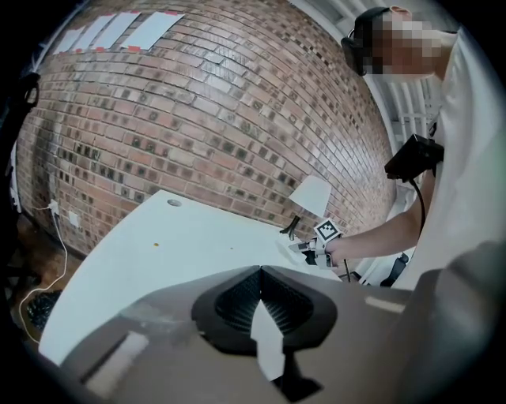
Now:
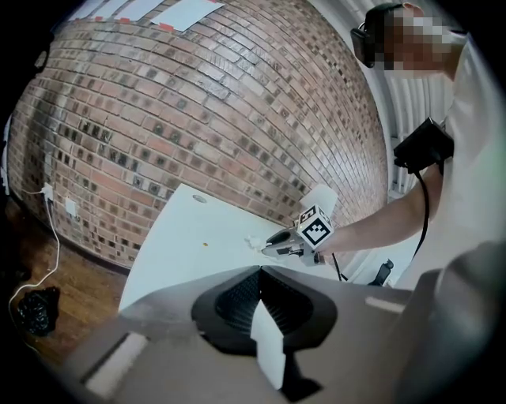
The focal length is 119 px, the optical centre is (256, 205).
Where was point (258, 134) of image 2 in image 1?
[231, 131]
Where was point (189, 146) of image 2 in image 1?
[164, 153]
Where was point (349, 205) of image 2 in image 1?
[352, 198]
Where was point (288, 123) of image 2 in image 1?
[263, 115]
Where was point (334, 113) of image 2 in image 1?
[318, 97]
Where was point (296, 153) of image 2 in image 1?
[277, 145]
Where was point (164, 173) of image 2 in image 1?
[146, 181]
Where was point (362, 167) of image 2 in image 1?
[362, 155]
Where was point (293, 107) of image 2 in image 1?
[267, 97]
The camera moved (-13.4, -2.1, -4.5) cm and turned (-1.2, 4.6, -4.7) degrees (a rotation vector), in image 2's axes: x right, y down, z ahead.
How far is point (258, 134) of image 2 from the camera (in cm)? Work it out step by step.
Same point in image 1: (231, 131)
Lens distortion: too large to triangulate
Depth by eye ≈ 50.9 cm
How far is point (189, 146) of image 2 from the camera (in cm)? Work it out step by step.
Same point in image 1: (164, 153)
Lens distortion: too large to triangulate
Depth by eye ≈ 42.3 cm
